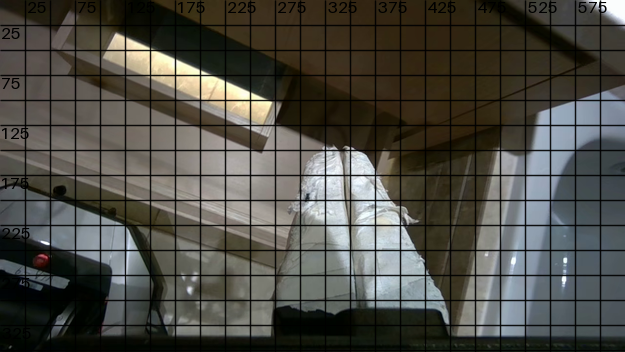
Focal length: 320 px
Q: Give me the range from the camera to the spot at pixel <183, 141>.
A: around 26.5 inches
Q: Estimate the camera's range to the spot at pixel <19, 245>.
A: around 22.8 inches
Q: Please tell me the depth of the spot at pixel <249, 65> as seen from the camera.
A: around 28.3 inches
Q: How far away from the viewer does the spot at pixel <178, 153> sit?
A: around 26.3 inches
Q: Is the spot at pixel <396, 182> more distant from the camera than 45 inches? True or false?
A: false
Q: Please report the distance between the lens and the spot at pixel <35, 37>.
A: around 24.0 inches
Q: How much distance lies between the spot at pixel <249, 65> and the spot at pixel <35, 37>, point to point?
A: around 16.3 inches
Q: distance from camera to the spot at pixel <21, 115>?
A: around 23.2 inches
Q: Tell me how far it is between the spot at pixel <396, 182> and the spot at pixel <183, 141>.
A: around 21.3 inches
